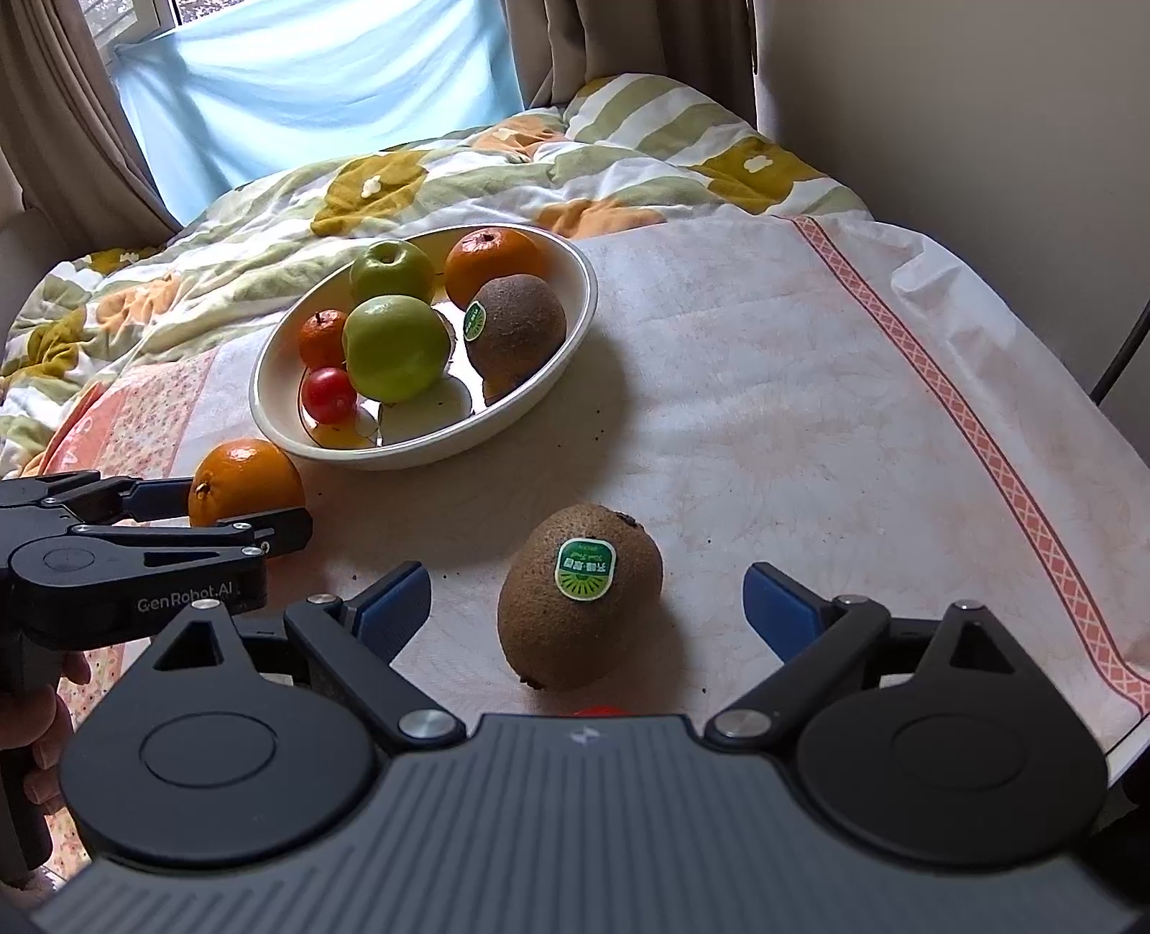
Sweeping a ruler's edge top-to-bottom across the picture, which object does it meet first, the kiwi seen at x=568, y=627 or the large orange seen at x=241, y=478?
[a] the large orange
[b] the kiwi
a

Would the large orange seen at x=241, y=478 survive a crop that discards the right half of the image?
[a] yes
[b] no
a

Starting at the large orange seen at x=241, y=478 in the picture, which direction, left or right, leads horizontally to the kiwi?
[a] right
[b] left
a

